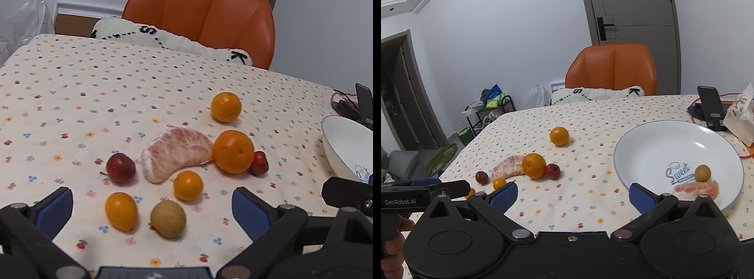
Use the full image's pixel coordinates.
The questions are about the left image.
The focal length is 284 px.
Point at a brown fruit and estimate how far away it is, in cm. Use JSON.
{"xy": [167, 218], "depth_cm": 19.4}
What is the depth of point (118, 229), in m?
0.198
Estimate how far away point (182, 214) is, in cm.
19.8
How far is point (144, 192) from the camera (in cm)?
23.4
